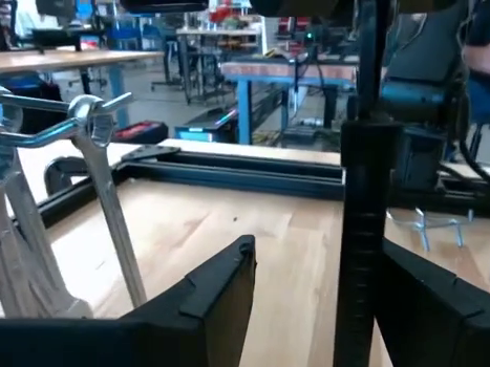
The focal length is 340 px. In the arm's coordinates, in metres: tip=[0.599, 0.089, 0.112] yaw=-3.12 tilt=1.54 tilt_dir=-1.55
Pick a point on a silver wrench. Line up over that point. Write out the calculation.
Silver wrench: at (63, 305)
Spot straight below the gripper: below the picture
Error right in the picture ~ -0.121 m
Error up in the picture ~ 0.041 m
Picture right, in the arm's axes = (cos(yaw), sin(yaw)) = (cos(-3.12), sin(-3.12)) = (-1.000, -0.022)
Picture up, in the arm's axes = (-sin(yaw), cos(yaw)) = (0.022, -1.000)
Move = error right * picture right + error up * picture up = -0.121 * (-1.000, -0.022) + 0.041 * (0.022, -1.000) = (0.122, -0.038) m
Target = tip + move = (0.599, 0.089) + (0.122, -0.038) = (0.721, 0.051) m
Length of the move = sqrt(0.122**2 + (-0.038)**2) = 0.128 m
Already lined up (within 0.02 m)? 0.128 >= 0.02, so no
